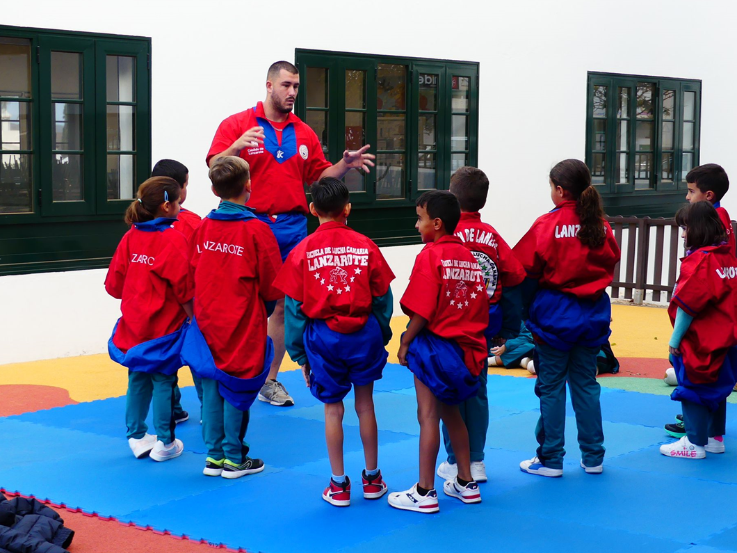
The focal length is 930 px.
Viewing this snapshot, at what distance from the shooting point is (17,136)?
281 inches

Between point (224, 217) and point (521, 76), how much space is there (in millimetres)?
6980

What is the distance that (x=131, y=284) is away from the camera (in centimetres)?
475

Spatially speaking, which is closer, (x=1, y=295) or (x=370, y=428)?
(x=370, y=428)

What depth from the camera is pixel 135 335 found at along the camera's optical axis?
4.74 metres

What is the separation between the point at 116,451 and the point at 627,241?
805cm

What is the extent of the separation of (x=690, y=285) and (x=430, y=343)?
5.23 feet

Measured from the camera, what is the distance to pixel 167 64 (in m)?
7.78

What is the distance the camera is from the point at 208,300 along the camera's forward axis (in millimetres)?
4453

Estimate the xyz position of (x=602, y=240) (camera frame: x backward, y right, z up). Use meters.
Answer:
(-4.37, 1.10, 0.17)

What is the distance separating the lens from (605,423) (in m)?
5.51

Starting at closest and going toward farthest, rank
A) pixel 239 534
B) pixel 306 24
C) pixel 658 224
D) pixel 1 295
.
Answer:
1. pixel 239 534
2. pixel 1 295
3. pixel 306 24
4. pixel 658 224

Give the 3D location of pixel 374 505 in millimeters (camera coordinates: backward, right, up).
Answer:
(-4059, 26, -1003)

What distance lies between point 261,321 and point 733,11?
1117 centimetres

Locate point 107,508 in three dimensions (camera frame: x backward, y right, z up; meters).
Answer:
(-4.03, -1.14, -1.01)

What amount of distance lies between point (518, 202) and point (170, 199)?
6.60 m

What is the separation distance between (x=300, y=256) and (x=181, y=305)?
0.99 m

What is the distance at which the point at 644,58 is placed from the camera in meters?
12.1

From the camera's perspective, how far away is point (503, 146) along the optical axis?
10594 mm

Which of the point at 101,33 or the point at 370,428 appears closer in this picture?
the point at 370,428

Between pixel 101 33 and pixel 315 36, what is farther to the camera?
pixel 315 36

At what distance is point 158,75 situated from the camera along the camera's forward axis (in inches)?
305

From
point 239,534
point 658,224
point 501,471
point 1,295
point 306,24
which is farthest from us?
point 658,224
